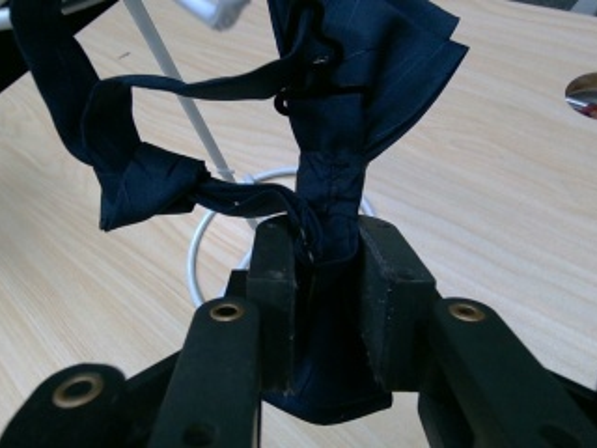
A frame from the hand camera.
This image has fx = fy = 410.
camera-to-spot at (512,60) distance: 33.2 centimeters
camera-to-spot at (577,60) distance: 31.9 centimeters
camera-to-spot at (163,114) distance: 38.5 centimeters
